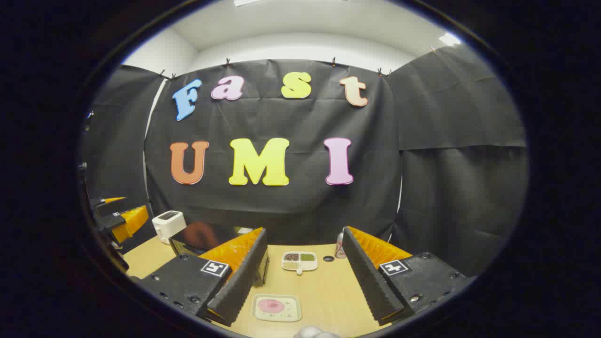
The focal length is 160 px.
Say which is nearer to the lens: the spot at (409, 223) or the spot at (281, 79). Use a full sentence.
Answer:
Weighing the spot at (409, 223) against the spot at (281, 79) for camera distance, the nearer is the spot at (409, 223).
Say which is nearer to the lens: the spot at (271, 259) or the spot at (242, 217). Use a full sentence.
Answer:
Weighing the spot at (271, 259) against the spot at (242, 217) for camera distance, the nearer is the spot at (271, 259).
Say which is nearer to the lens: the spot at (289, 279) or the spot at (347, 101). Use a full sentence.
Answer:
Weighing the spot at (289, 279) against the spot at (347, 101) for camera distance, the nearer is the spot at (289, 279).
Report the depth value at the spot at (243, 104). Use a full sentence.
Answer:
The distance from the camera to the spot at (243, 104) is 769 mm.
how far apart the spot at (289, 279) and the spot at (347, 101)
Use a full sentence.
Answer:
The estimated distance from the spot at (347, 101) to the spot at (289, 279) is 1075 mm.
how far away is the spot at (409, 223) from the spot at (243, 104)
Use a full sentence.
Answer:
In the real scene, the spot at (243, 104) and the spot at (409, 223) are separated by 1256 mm, point to point.
